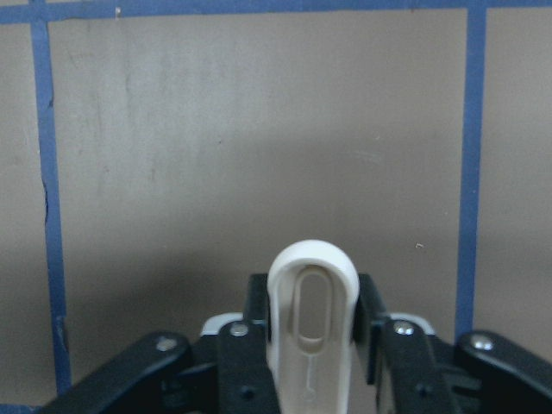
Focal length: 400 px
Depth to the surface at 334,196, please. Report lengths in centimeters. 21.8
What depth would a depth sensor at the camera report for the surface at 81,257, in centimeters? 22.9
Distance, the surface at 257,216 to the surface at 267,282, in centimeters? 8.2
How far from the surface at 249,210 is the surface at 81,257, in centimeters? 10.1
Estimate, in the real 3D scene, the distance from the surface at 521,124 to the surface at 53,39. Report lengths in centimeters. 25.6
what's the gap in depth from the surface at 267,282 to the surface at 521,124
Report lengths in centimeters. 6.6
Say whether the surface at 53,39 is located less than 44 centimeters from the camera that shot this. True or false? true
